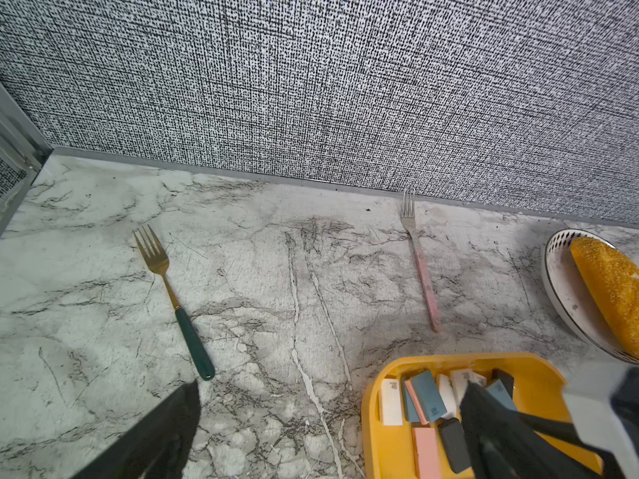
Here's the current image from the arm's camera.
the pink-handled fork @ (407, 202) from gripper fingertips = 39.7 cm.
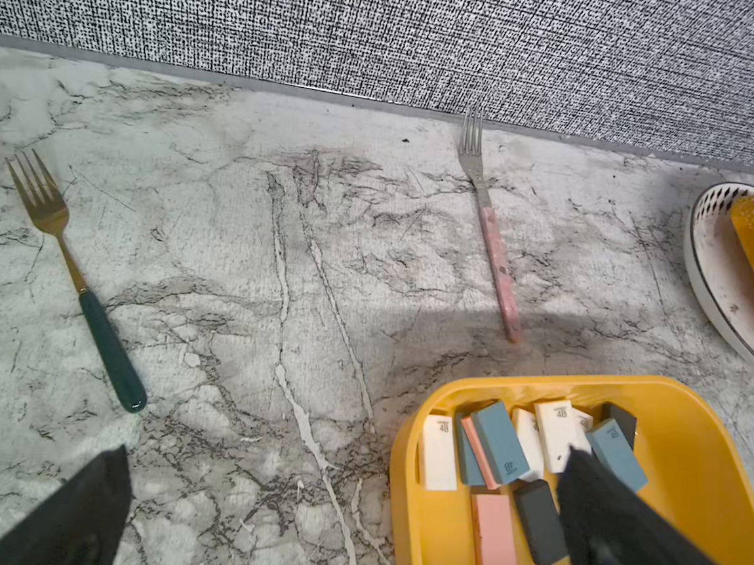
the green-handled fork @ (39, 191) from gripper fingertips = 31.7 cm.
